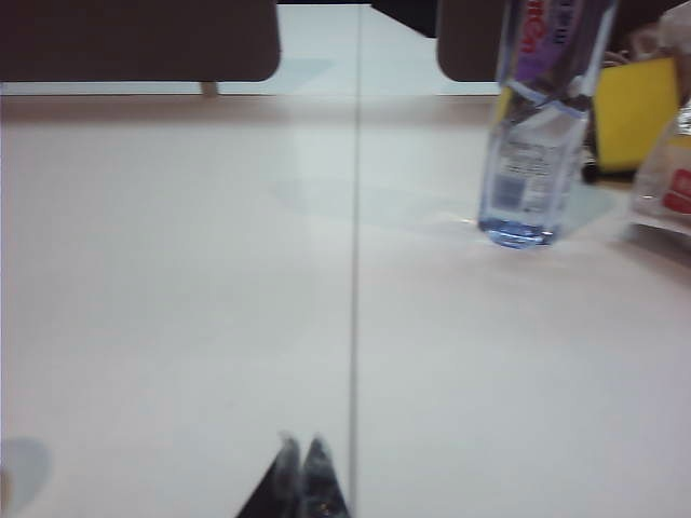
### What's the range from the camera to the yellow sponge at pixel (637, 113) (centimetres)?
44.6 centimetres.

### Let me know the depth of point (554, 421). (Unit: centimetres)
24.5 centimetres.

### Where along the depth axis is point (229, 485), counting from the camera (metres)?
0.220 metres.

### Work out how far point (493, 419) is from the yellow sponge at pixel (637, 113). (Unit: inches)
13.6 inches.

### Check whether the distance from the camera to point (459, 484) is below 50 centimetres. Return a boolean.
True

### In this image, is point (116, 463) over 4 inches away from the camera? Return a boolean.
True

